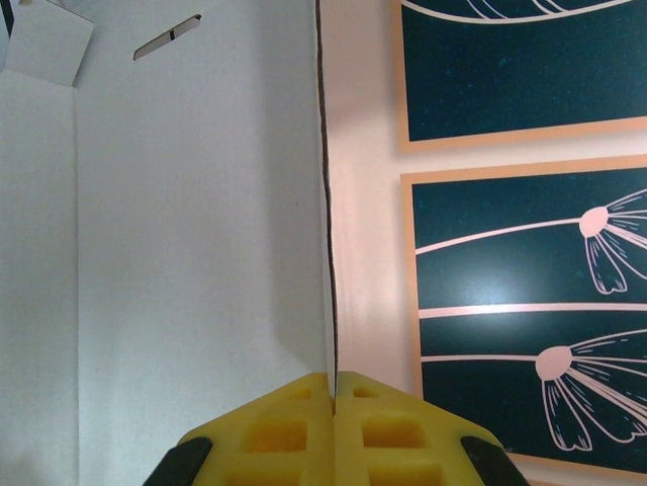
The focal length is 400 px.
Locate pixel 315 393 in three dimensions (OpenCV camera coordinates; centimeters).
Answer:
(-0.1, 2.9, 8.0)

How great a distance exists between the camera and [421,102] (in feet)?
1.291

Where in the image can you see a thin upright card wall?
(327,203)

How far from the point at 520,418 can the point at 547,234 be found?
8.13 inches

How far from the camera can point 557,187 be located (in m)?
0.371

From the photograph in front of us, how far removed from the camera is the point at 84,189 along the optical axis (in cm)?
16.4

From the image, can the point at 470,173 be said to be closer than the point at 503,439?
Yes

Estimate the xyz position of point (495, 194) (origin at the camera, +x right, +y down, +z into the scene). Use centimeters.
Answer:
(17.0, -5.1, 39.1)

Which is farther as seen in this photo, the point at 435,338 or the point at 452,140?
the point at 435,338

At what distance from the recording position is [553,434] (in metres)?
0.426

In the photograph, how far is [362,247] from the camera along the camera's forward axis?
0.449 metres

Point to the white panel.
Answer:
[191, 252]

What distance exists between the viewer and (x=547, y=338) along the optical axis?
1.329 feet

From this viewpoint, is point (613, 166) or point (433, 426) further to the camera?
point (613, 166)

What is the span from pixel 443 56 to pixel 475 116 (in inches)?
2.57

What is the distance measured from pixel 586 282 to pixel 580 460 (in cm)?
19.8

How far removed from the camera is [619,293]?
37.3 cm

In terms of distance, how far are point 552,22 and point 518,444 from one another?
0.427 m

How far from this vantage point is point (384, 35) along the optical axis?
0.390 metres
